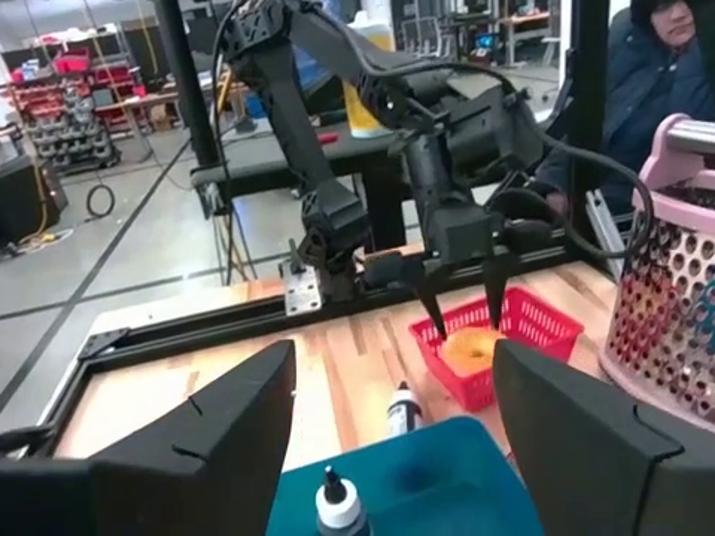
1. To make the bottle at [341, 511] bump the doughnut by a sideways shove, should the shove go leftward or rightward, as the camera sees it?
rightward
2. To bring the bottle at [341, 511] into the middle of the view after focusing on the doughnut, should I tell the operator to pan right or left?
left
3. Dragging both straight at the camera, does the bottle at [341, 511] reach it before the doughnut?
yes
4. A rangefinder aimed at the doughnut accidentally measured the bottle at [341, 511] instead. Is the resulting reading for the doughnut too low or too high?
too low
